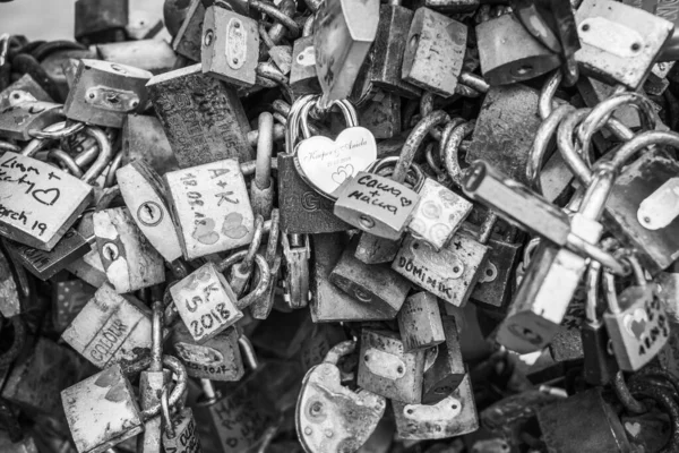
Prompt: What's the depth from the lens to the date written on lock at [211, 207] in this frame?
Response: approximately 24.4 inches

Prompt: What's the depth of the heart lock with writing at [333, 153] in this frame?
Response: approximately 24.0 inches

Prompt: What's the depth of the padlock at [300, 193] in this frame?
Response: approximately 24.3 inches

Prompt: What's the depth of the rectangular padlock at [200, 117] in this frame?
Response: approximately 25.5 inches

